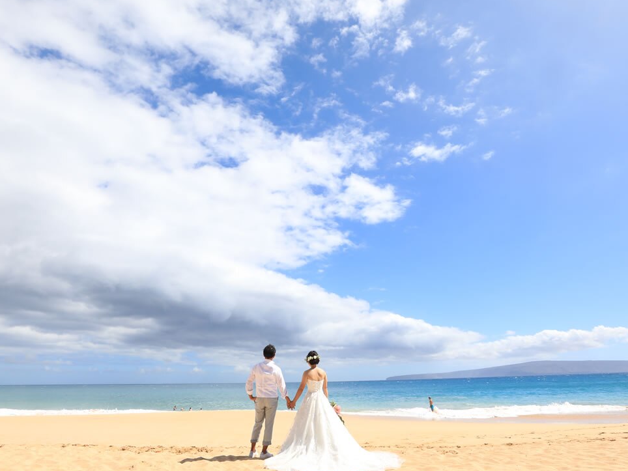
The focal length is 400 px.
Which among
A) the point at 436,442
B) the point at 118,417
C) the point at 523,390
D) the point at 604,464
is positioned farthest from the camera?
the point at 523,390

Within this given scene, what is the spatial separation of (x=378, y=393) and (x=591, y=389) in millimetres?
36123

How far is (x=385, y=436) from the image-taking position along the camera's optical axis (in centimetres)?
1683

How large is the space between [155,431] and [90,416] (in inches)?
501

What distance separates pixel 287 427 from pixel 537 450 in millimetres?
13885

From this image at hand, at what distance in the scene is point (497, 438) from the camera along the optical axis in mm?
14980

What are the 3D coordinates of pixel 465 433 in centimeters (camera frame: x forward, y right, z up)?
(1779, 672, -889)

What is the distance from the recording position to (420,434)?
17484mm

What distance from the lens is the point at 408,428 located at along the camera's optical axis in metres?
20.7

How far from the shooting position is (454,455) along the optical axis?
9.66m

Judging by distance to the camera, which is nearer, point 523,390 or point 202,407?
point 202,407

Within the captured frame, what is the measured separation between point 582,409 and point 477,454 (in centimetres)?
2975

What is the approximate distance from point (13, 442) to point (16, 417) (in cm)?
1762

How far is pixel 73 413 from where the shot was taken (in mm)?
33773

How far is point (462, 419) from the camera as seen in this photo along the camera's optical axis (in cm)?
2576

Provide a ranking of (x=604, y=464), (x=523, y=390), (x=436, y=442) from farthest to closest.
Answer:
(x=523, y=390)
(x=436, y=442)
(x=604, y=464)

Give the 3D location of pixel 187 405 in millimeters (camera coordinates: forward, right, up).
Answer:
(50523, -15980, -21817)

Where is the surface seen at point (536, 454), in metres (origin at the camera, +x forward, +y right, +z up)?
(9.80, 5.43, -5.40)

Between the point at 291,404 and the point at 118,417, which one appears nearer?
the point at 291,404

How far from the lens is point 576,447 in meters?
10.6

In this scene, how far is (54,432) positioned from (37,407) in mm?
32494

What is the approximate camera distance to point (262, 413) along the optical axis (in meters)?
9.03

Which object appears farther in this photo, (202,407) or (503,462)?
(202,407)
